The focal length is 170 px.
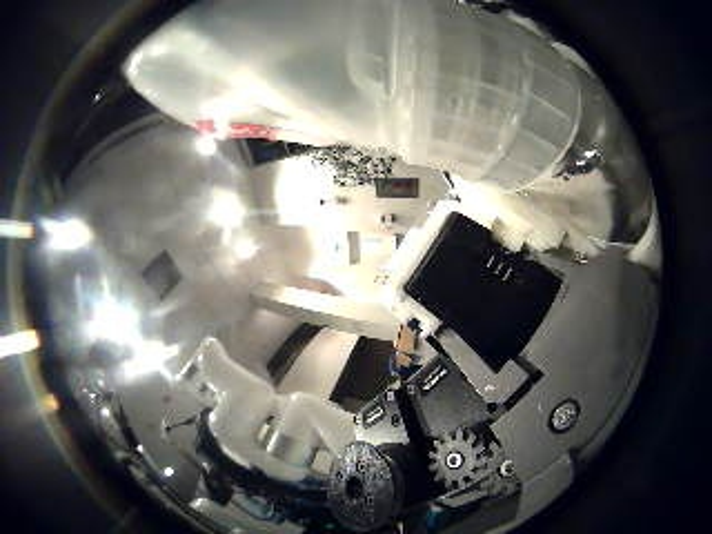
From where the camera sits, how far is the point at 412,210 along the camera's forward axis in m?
2.583

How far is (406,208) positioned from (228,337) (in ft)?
12.668

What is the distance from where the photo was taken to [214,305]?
228.8cm

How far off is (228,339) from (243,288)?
101.9 centimetres

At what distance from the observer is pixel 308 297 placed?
9.691 feet

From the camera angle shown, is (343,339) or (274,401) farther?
(343,339)

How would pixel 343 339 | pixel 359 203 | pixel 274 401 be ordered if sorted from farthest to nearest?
1. pixel 343 339
2. pixel 359 203
3. pixel 274 401

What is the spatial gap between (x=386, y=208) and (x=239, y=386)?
109.85 inches

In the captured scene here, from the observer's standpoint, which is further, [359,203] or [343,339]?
[343,339]

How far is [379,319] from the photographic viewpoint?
2.565 metres

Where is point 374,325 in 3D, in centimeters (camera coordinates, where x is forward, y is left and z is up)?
(255.3, -32.6, -99.5)

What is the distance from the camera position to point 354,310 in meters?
2.726

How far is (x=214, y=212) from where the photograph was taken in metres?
2.198

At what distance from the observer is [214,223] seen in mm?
2228

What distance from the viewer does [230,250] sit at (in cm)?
256.6

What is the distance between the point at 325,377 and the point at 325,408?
147.97 inches

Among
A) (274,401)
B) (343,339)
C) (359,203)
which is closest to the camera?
(274,401)

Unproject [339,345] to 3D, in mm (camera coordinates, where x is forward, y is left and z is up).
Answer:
(3935, 364, -2068)

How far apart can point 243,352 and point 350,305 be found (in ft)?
7.984

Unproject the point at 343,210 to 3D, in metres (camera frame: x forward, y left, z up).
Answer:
(2.863, 0.177, 0.901)

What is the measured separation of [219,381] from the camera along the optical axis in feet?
0.721

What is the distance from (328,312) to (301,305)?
50.2 cm
